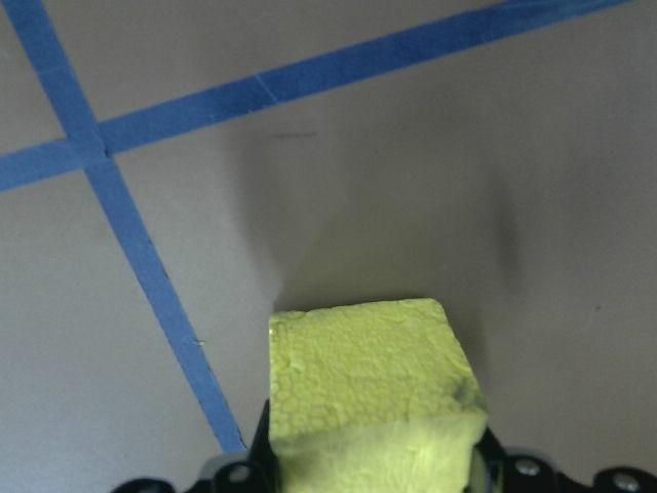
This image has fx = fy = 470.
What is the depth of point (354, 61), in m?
0.140
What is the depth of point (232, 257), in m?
0.163
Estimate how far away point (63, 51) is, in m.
0.133
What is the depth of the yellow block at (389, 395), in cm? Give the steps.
True size ≈ 5.9 cm
Opposite edges: (271, 395), (482, 395)
Apparent size = 482 - 271 = 211 px
Depth = focal length * true size / apparent size = 470 * 5.9 / 211 = 13.1 cm
